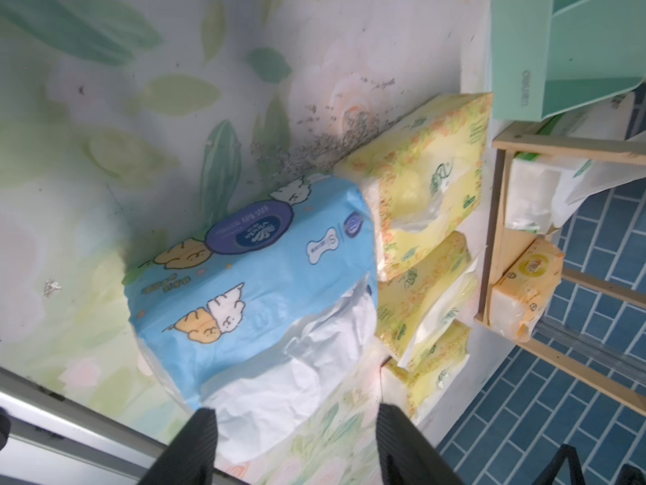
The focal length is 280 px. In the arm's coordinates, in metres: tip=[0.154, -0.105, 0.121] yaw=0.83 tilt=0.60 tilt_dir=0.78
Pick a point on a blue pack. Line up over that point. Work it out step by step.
Blue pack: at (252, 286)
Spot straight below the gripper: (229, 309)
Error right in the picture ≈ 0.013 m
Error up in the picture ≈ 0.008 m
Picture right, in the arm's axes = (cos(yaw), sin(yaw)) = (cos(0.83), sin(0.83)) = (0.675, 0.738)
Picture up, in the arm's axes = (-sin(yaw), cos(yaw)) = (-0.738, 0.675)
Move = error right × picture right + error up × picture up = 0.013 × (0.675, 0.738) + 0.008 × (-0.738, 0.675) = (0.003, 0.015) m
Goal = tip + move = (0.154, -0.105) + (0.003, 0.015) = (0.157, -0.090) m
Distance to move = √(0.003² + 0.015²) = 0.015 m
Lined up to begin with (within 0.02 m)? 0.015 < 0.02, so yes
